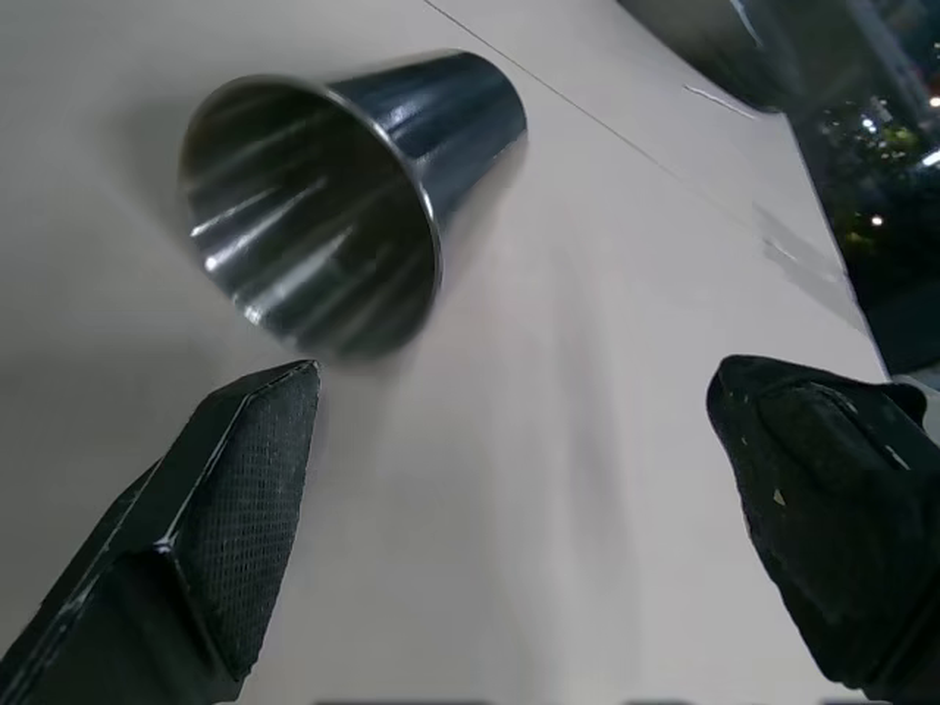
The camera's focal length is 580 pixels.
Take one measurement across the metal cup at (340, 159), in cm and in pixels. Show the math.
Real span: about 6.4 cm
Edges: (254, 322), (388, 69)
Apparent span = sqrt((388 - 254)^2 + (322 - 69)^2) = 286 px
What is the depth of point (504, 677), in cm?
12.3
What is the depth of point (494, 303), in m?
0.182
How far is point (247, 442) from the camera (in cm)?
7.0
